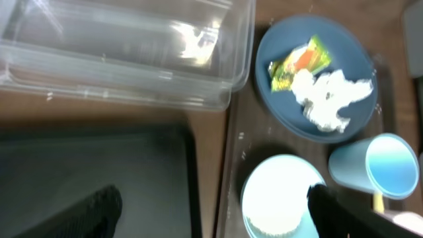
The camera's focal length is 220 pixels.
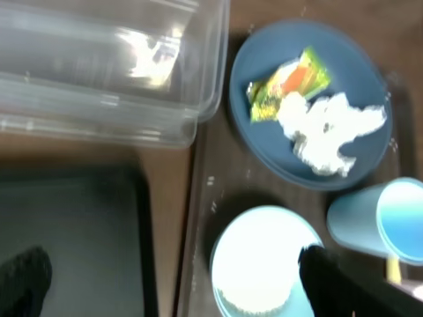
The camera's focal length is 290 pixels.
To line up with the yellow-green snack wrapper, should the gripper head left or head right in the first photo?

right

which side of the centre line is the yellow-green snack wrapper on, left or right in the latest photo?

right

